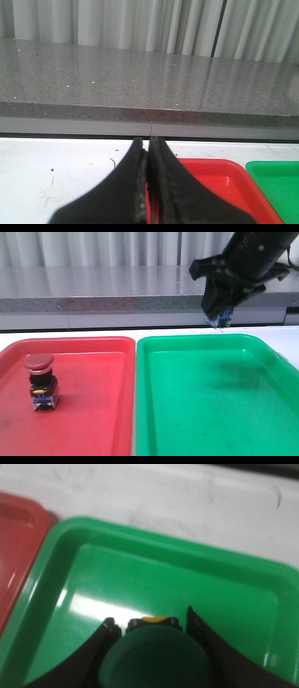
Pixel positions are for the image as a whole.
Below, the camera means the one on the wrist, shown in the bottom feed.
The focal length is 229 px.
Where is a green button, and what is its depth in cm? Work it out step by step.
Location: (156, 657)
Opposite edges: (106, 656), (206, 656)
Size in pixels = 206 - 106 = 100 px
Physical size ≈ 3.3 cm
Distance from the camera = focal length · physical size / size in pixels = 229 · 3.3 / 100 = 7.6 cm
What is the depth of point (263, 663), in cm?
21.6
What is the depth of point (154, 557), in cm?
24.0
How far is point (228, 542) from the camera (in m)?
0.25
